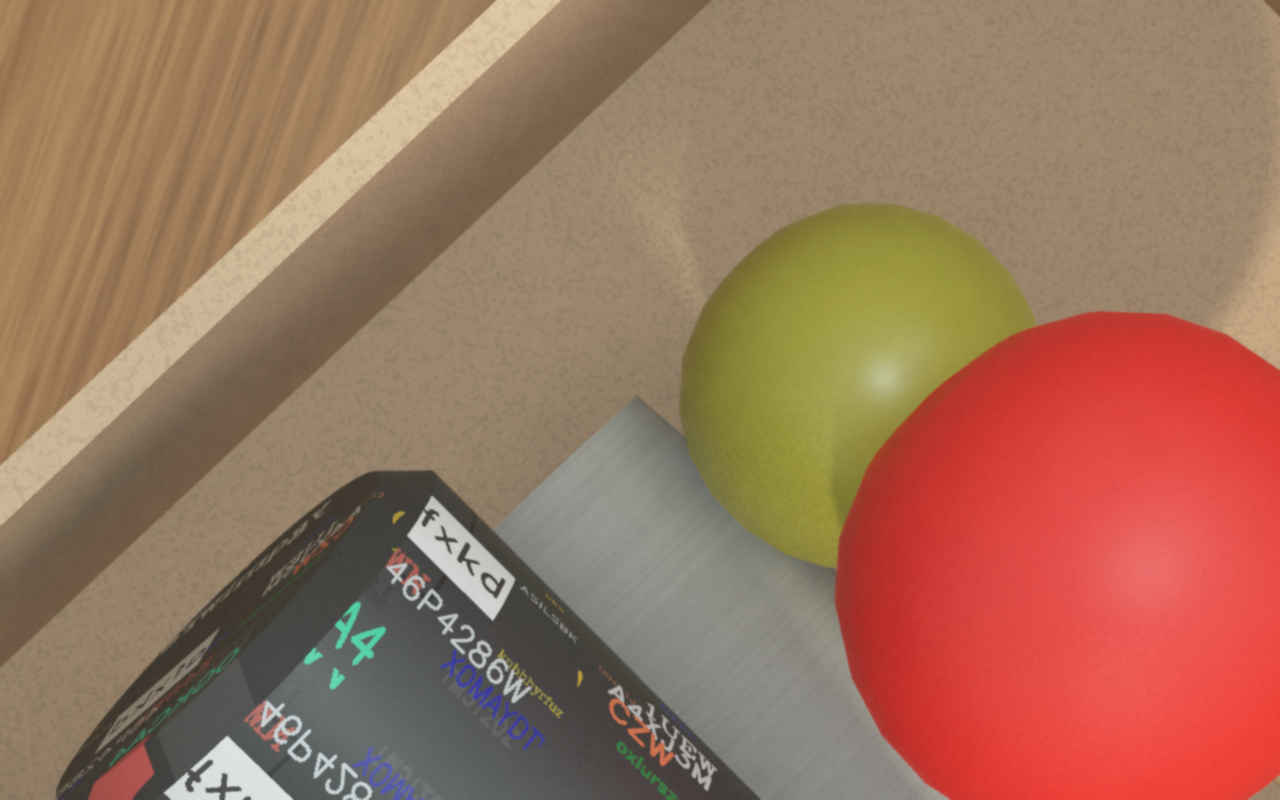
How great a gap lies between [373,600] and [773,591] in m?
0.108

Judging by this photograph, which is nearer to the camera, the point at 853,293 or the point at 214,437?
the point at 853,293

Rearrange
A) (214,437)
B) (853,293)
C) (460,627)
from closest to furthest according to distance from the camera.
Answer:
(460,627), (853,293), (214,437)

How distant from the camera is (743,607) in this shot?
0.533 m

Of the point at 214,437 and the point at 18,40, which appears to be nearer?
the point at 214,437

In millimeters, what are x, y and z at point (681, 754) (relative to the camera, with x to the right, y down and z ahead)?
(6, 53, 472)

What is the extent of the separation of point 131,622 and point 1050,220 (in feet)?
0.610

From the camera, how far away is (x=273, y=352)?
20.01 inches

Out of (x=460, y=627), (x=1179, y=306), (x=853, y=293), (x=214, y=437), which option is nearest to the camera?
(x=460, y=627)

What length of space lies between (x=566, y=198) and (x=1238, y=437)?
7.07 inches

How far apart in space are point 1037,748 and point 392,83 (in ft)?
0.687

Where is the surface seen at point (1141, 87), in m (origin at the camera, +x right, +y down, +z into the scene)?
(0.093, -0.058, 0.592)

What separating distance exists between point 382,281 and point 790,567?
86 millimetres

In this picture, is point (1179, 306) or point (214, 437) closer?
point (214, 437)

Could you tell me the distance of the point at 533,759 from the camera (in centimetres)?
45.2

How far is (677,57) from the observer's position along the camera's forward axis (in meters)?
0.592

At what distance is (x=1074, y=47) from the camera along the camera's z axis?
0.592 m

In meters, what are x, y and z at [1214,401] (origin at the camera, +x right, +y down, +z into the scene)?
(0.081, 0.000, 0.449)

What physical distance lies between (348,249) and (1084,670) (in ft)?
0.408

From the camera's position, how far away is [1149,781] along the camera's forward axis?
1.471 feet

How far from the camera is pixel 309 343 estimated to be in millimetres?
540

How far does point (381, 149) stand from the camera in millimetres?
425

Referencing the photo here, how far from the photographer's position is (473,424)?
1.940ft
